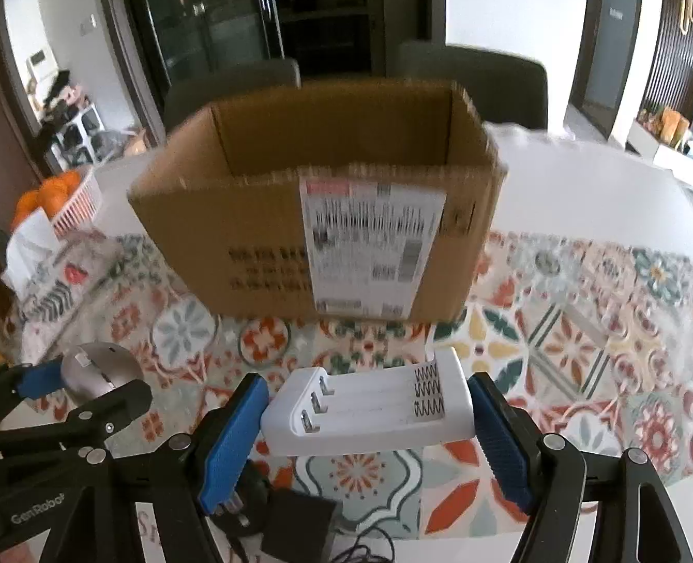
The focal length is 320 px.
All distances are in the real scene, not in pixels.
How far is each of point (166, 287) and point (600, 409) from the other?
1.487 feet

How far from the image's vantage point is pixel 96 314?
0.317 meters

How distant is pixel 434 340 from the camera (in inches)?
10.01

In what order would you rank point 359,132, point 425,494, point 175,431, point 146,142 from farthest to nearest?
point 146,142
point 359,132
point 175,431
point 425,494

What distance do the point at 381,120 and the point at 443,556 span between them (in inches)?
13.87

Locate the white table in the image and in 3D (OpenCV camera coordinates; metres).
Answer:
(594, 191), at (0.373, -0.143, 0.361)

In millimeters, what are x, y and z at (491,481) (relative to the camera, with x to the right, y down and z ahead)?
(101, 143, 178)

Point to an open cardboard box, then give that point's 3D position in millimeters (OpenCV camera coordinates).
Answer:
[320,227], at (-15, -31, 181)

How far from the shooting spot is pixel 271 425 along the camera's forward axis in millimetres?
99

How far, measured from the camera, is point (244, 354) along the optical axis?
0.872 ft

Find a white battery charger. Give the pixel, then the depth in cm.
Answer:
[372,411], 10.5 cm

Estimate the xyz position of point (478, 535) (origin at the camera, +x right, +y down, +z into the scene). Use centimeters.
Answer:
(8.8, 17.5, 15.4)

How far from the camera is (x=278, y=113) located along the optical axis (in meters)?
0.264

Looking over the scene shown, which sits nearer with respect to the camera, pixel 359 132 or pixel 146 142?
pixel 359 132

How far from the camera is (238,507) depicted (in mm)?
164

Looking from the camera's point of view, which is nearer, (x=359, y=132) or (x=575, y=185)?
(x=359, y=132)

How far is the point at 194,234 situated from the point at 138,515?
0.807 feet

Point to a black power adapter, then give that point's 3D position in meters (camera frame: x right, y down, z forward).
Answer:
(295, 527), at (-0.035, 0.152, 0.154)

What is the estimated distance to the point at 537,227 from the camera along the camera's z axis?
322mm

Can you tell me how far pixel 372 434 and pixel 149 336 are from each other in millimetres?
291

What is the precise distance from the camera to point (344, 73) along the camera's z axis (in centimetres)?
264.7
